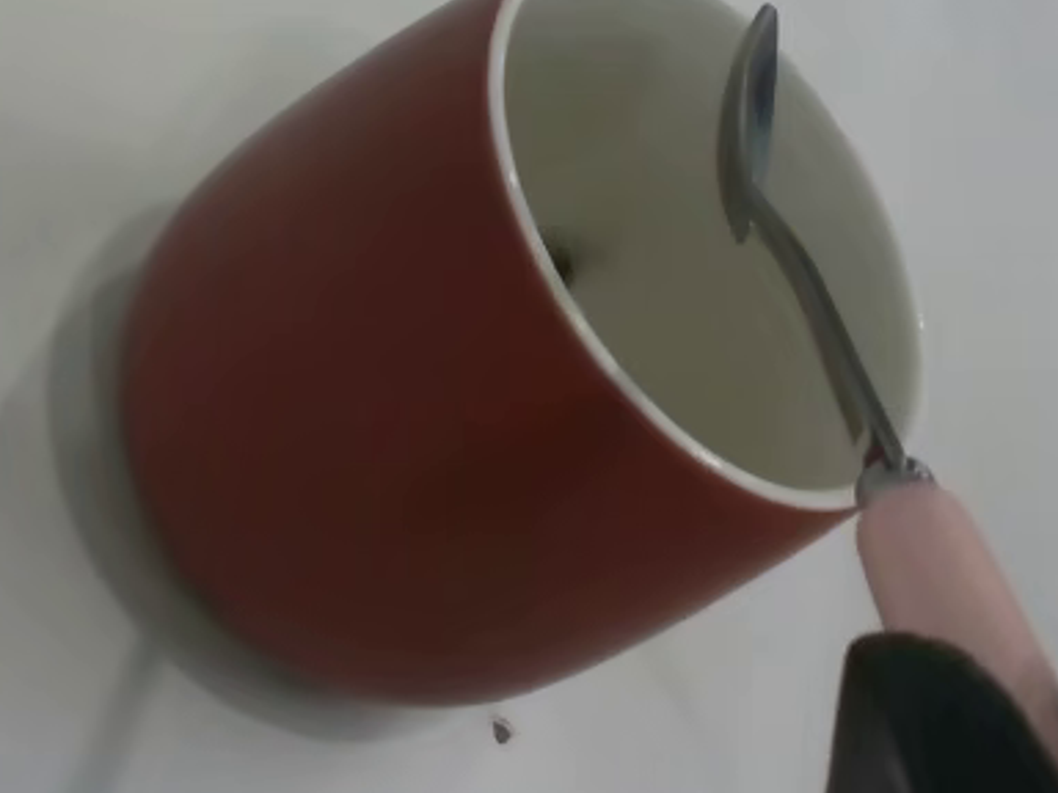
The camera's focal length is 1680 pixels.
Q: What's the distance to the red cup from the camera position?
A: Approximately 205 mm.
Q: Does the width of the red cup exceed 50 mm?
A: Yep.
